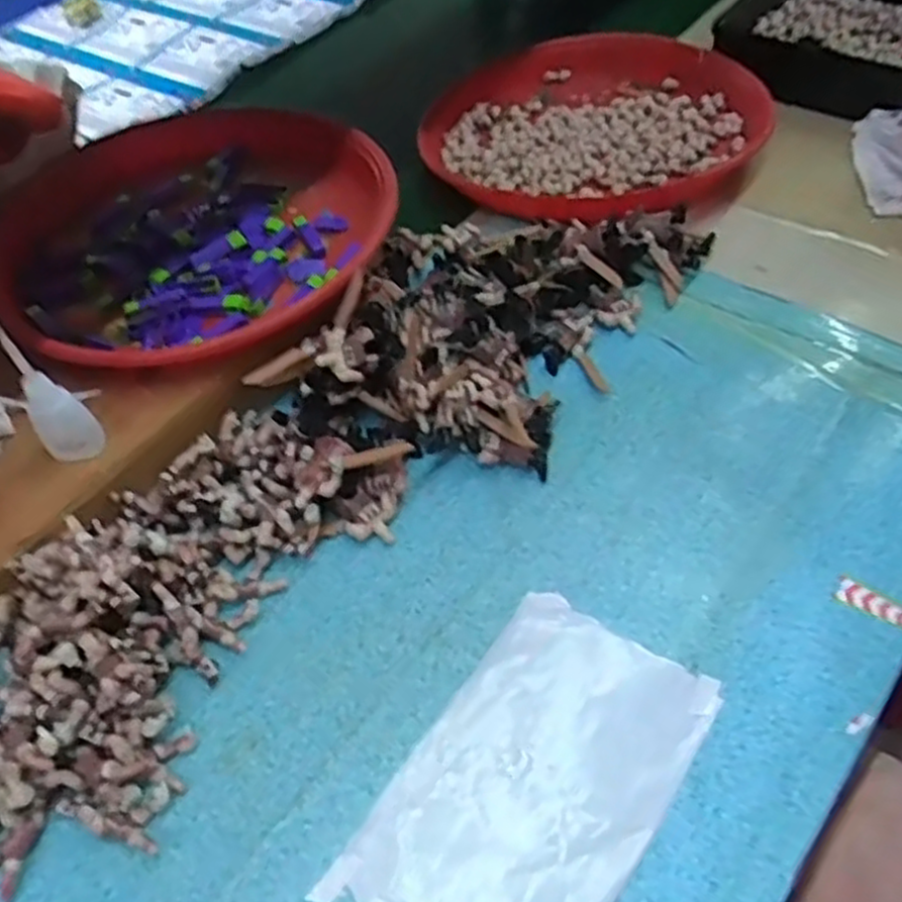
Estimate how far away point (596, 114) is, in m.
0.713
